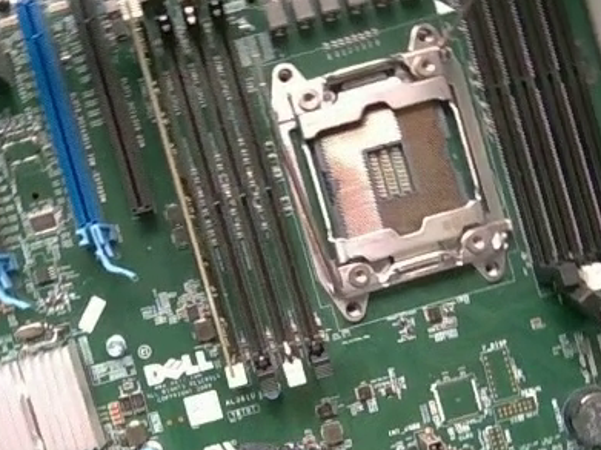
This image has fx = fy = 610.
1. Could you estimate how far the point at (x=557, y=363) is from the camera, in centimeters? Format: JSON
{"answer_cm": 24.3}
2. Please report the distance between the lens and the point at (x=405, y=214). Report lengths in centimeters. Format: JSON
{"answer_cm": 23.8}
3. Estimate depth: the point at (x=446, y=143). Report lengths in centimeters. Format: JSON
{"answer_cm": 24.2}
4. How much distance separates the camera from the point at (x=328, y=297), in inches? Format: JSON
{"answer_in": 9.3}
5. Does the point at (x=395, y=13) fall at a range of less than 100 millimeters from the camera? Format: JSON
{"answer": false}
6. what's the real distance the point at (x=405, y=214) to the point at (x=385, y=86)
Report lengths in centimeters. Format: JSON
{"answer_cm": 4.9}
